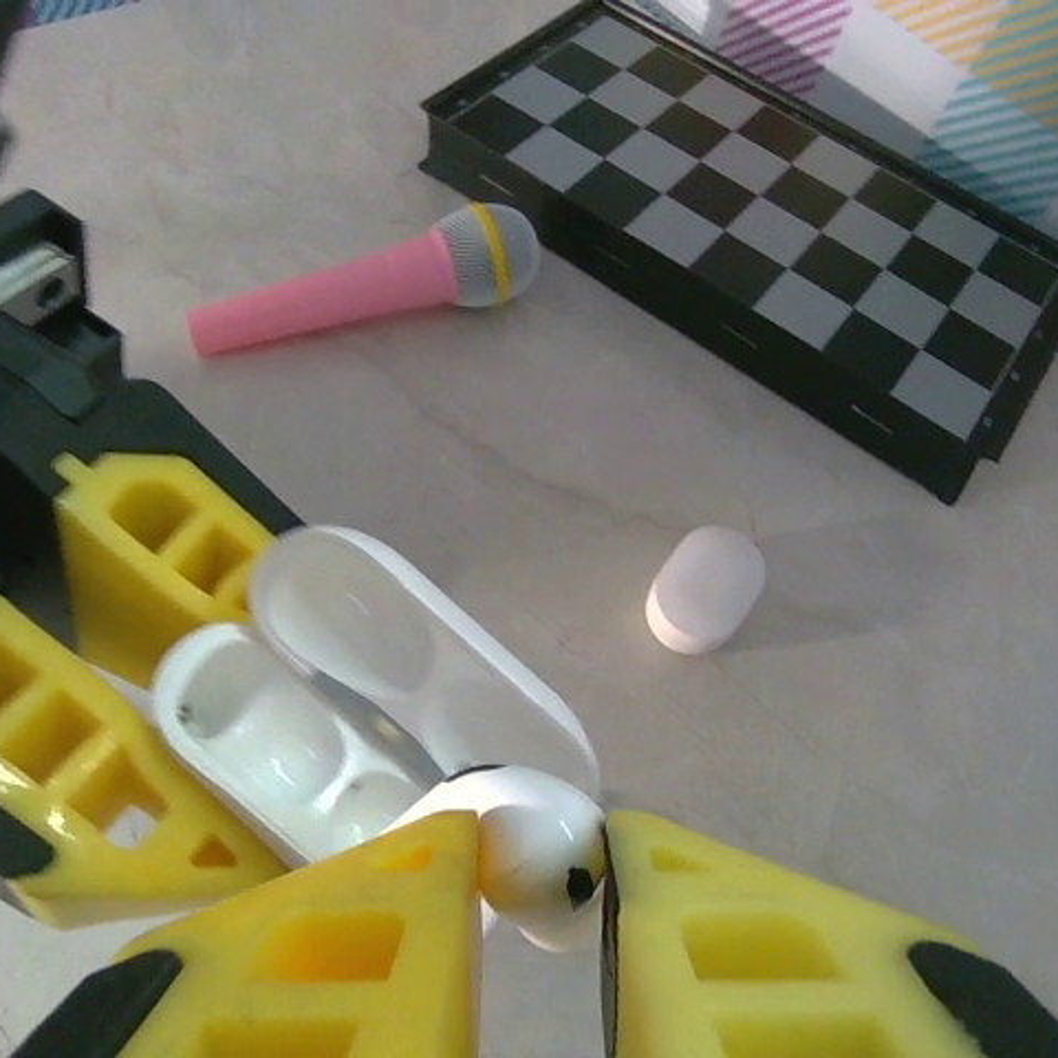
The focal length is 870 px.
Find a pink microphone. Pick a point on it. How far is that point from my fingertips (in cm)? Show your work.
Where the fingertips would meet: at (541, 858), depth ≈ 9.3 cm
Pink microphone: at (477, 258), depth ≈ 42.5 cm
Forward = object depth - fingertip depth = 42.5 - 9.3 = 33.2 cm
Right of the fingertips ≈ -2.6 cm
Down from the fingertips ≈ -16.9 cm
Straight-line distance = sqrt(forward^2 + right^2 + down^2) = sqrt(33.2^2 + (-2.6)^2 + (-16.9)^2) = 37.3 cm
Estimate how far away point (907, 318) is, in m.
0.45
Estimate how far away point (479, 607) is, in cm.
37.7
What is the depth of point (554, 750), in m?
0.12
